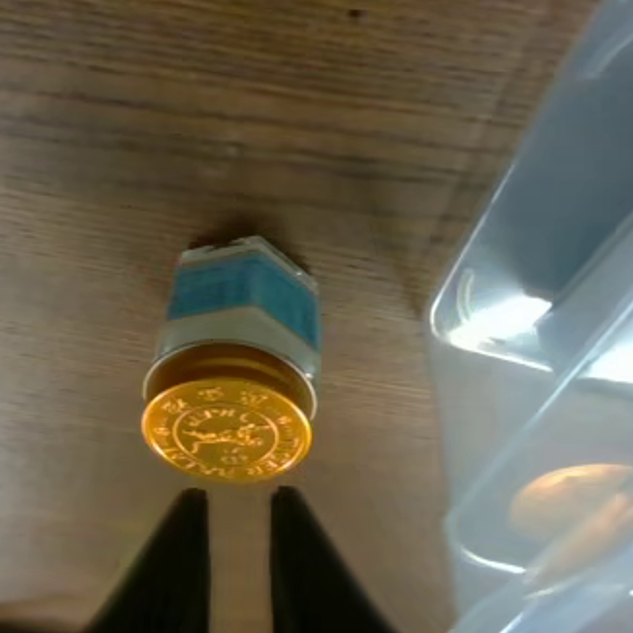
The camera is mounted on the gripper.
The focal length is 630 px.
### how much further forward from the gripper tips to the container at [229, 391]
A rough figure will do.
0.04 m

